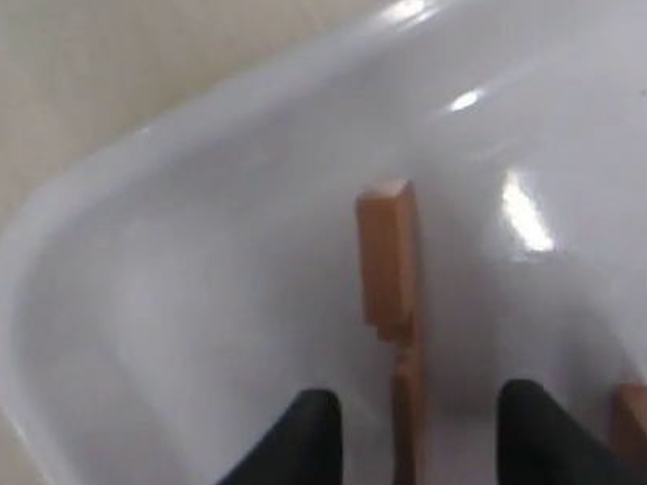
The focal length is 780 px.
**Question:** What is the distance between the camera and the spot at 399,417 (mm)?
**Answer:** about 112 mm

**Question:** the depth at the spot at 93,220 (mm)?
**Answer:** about 134 mm

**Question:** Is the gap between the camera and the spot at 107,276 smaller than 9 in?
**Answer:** yes

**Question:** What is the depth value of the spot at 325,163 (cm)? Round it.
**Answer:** about 13 cm

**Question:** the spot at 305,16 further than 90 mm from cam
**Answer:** yes

